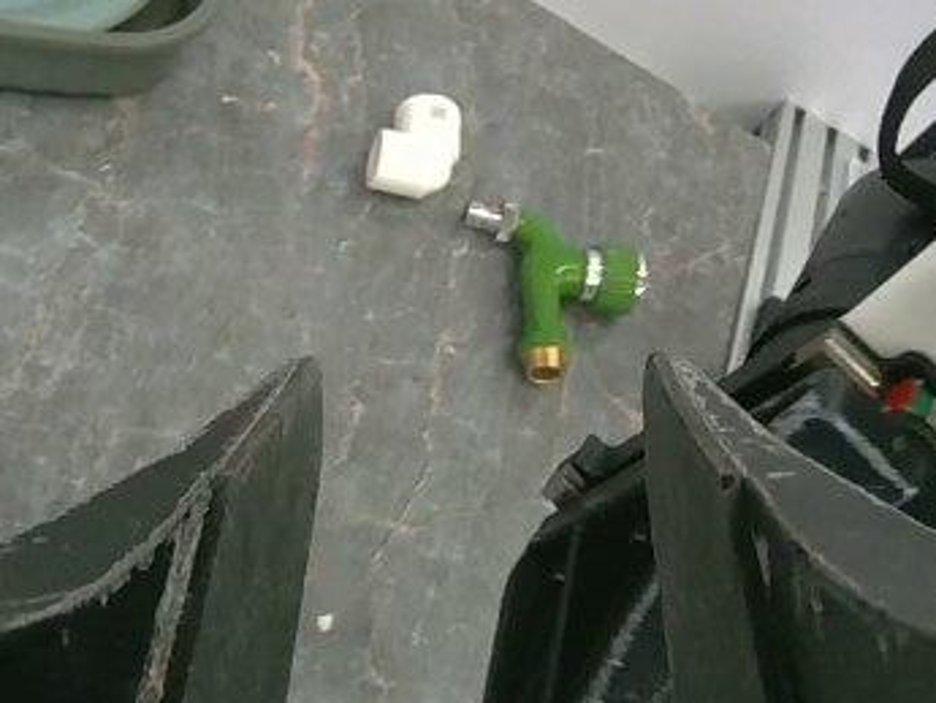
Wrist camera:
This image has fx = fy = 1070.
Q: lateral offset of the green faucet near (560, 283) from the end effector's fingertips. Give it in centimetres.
right by 3.9 cm
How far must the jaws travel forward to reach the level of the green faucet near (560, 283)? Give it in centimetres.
27.2 cm
